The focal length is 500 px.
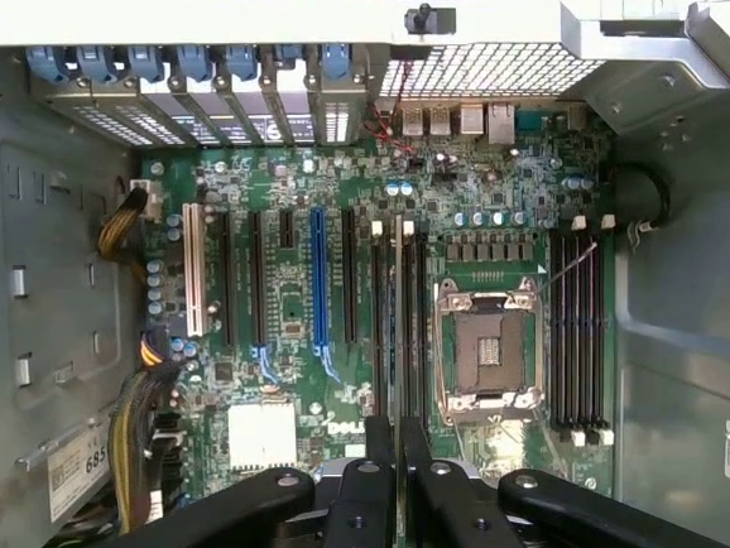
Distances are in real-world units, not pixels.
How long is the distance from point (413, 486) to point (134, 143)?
286 mm

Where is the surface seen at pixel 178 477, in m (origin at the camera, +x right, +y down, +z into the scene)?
(-0.126, 0.138, 0.330)

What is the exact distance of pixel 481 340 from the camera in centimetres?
34.4

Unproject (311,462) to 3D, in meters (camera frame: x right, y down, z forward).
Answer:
(-0.037, 0.131, 0.340)

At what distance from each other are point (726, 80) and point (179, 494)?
38.3cm

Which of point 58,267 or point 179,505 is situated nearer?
point 58,267

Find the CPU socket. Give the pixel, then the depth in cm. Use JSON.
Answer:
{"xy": [489, 352], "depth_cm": 34.5}

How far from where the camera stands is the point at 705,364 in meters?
0.27

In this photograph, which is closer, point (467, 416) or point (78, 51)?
point (78, 51)

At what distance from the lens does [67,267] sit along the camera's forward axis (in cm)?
24.6

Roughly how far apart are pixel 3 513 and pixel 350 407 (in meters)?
0.20

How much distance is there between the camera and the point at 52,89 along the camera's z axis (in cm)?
21.7

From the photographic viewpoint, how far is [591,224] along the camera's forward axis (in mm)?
336

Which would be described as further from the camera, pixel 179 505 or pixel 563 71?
pixel 179 505

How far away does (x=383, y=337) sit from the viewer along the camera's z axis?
13.37 inches

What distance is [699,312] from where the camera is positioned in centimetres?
27.4

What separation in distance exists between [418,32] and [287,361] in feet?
0.74

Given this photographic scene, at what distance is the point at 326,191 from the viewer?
33.6 cm

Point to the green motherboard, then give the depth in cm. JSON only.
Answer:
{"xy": [293, 326], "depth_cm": 33.7}
